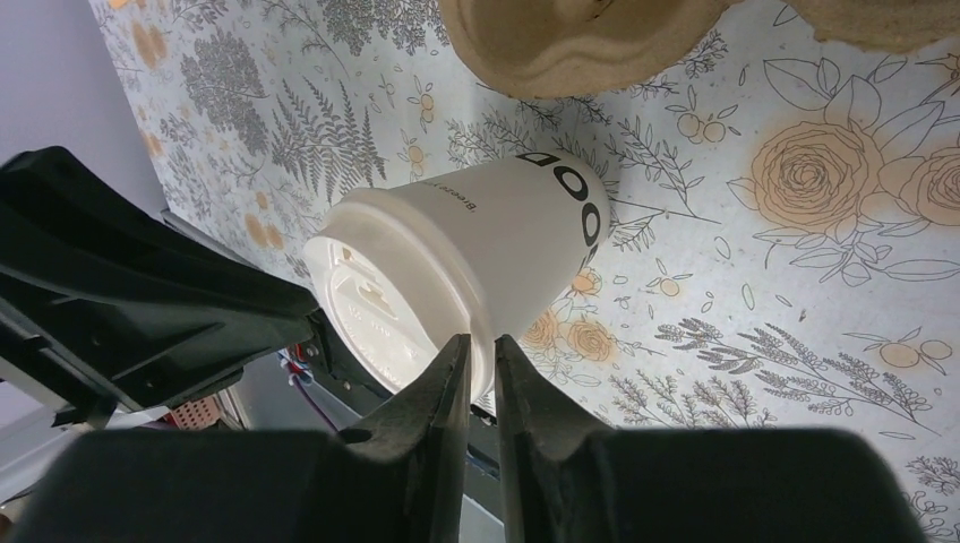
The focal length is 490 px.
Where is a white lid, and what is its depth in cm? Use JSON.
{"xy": [391, 296], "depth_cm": 15.7}
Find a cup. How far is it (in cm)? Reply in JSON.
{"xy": [445, 255], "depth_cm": 15.1}
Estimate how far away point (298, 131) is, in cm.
38.8
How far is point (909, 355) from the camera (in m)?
0.18
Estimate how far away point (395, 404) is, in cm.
8.9
